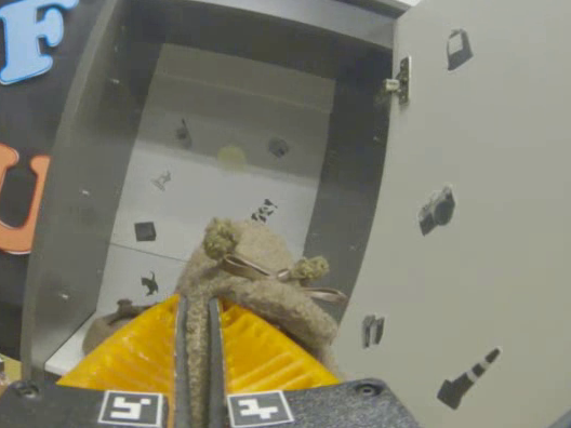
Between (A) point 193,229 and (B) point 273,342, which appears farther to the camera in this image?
(A) point 193,229

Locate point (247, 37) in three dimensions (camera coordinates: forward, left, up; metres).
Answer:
(0.477, 0.046, 0.307)

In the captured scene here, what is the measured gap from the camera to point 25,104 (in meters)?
0.668

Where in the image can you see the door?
[530,199]

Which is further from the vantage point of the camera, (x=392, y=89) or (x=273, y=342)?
(x=392, y=89)

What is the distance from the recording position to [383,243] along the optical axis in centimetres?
37.1

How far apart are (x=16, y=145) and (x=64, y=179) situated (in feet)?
1.777

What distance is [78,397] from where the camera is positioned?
64mm

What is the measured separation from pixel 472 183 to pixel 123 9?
1.483 ft

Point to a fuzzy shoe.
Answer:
(264, 285)

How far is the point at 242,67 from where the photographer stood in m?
0.625

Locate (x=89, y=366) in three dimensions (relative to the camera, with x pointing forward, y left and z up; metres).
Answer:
(0.085, 0.054, -0.055)

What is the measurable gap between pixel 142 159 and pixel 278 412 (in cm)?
59.8

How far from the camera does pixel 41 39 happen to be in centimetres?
66.8

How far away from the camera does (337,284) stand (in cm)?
44.7

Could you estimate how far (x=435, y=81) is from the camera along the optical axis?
1.037 feet

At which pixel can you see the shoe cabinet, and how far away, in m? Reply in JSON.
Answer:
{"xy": [237, 91], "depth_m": 0.626}

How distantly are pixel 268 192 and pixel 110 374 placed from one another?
1.859ft

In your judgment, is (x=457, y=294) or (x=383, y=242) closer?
(x=457, y=294)

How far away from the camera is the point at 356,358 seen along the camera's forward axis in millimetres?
345
